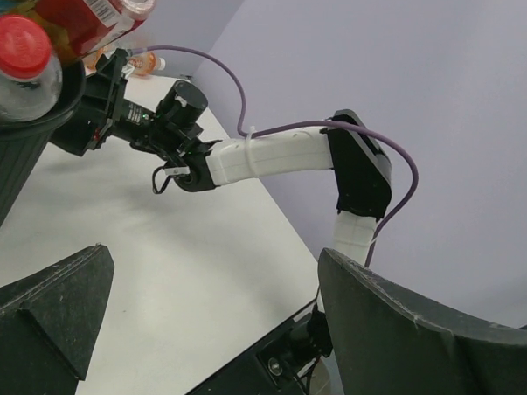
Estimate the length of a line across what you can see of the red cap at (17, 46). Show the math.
Actual size: about 4.1 cm
Edge pixels: (1, 69), (35, 23)
Size in pixels = sqrt((35 - 1)^2 + (69 - 23)^2) = 57 px
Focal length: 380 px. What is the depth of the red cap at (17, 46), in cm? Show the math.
Distance from the camera = focal length * actual size / size in pixels = 380 * 4.1 / 57 = 27.3 cm
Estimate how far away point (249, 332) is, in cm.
67.5
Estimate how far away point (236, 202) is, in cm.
88.3
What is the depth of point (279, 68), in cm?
98.6
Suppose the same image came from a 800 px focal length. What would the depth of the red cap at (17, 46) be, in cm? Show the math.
Distance from the camera = focal length * actual size / size in pixels = 800 * 4.1 / 57 = 57.5 cm
